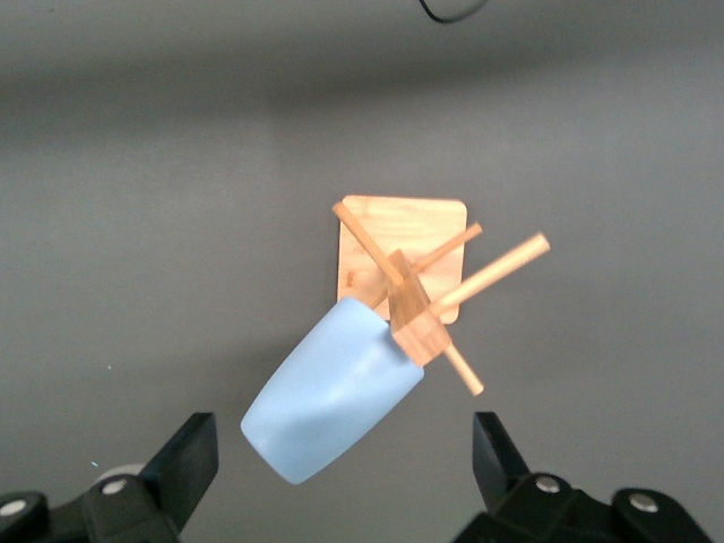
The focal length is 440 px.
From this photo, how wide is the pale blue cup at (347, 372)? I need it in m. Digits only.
0.070

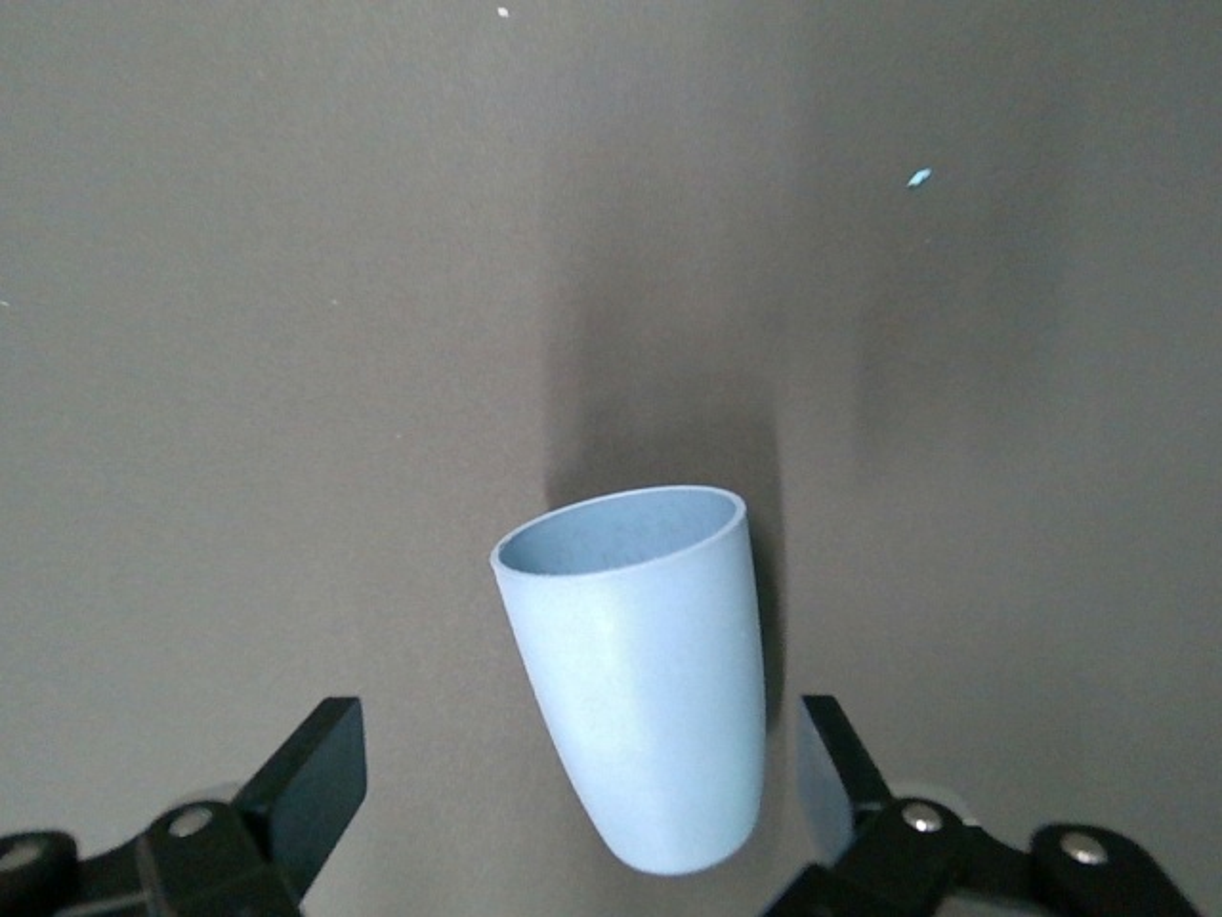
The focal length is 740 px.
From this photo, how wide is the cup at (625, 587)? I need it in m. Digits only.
0.066

